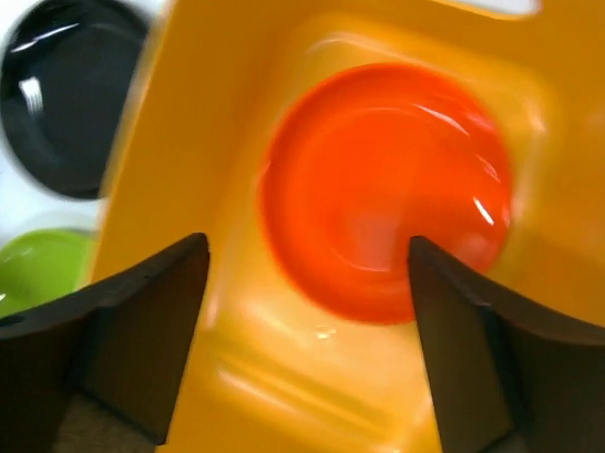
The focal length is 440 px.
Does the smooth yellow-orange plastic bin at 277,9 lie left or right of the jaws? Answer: Left.
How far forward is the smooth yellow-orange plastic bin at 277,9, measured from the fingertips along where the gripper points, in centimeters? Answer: 16.8 cm.
